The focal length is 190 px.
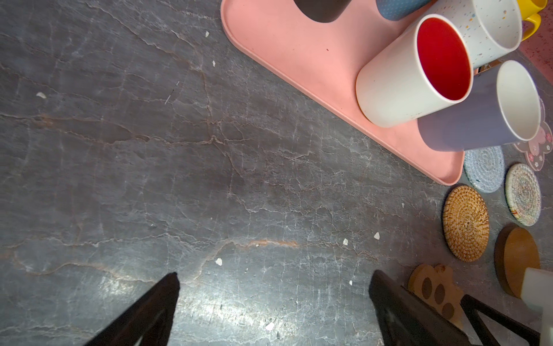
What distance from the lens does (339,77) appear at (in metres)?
0.246

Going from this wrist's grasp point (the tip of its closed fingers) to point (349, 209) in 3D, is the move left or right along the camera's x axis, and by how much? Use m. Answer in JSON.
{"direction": "right", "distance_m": 0.092}

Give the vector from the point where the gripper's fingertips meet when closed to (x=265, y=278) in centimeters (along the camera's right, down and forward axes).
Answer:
(-0.8, 4.9, 10.2)

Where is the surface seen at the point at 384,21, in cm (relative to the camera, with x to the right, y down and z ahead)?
(16.1, -20.5, 28.5)

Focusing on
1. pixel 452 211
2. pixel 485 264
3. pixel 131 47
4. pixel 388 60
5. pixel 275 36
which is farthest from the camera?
pixel 485 264

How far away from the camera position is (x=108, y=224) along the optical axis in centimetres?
15.8

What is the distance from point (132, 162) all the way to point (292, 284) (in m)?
0.187

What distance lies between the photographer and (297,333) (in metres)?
0.201

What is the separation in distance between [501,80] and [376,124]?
127mm

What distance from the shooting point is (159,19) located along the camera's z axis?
0.186m

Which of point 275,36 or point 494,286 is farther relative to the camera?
point 494,286

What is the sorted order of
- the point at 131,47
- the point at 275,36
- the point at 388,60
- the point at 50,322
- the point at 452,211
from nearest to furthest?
the point at 50,322 < the point at 131,47 < the point at 388,60 < the point at 275,36 < the point at 452,211

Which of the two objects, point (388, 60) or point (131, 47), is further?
point (388, 60)

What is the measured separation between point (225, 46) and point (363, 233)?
254 millimetres

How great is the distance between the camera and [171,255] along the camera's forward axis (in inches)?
6.71

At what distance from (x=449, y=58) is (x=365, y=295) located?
26.9 centimetres

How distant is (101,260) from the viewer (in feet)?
0.504

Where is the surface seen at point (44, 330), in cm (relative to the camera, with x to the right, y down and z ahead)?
(-16.5, 10.6, 13.9)

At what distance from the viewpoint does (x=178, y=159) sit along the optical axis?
0.589ft

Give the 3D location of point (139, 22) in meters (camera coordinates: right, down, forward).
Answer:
(-0.125, -0.129, 0.180)

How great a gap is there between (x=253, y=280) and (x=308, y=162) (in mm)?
130

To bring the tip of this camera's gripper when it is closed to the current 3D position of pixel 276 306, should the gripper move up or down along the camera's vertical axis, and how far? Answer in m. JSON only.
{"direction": "down", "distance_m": 0.076}

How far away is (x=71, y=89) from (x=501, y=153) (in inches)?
23.71

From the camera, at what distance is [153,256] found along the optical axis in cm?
16.6

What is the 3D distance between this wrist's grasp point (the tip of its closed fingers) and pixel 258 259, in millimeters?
107

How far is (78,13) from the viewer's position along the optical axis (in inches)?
6.51
